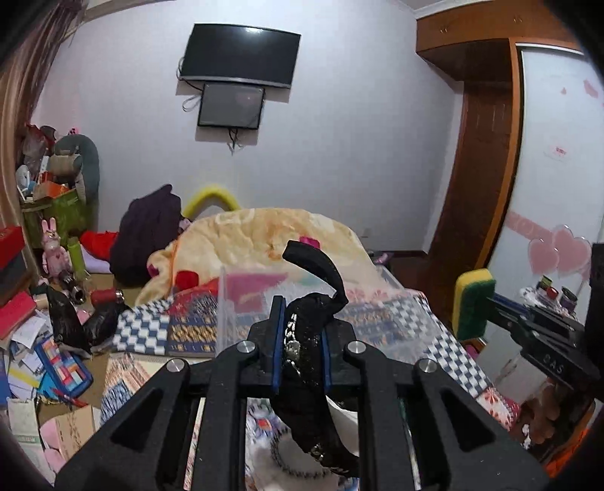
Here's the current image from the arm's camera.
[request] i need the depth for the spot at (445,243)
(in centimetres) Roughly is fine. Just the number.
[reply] 205
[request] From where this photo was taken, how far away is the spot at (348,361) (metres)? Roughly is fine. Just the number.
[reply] 0.07
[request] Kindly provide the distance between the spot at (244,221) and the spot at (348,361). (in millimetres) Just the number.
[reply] 802
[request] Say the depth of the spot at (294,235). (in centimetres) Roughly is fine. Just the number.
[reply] 85
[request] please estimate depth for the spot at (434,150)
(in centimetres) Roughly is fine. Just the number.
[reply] 186
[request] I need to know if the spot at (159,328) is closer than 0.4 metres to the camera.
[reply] Yes.
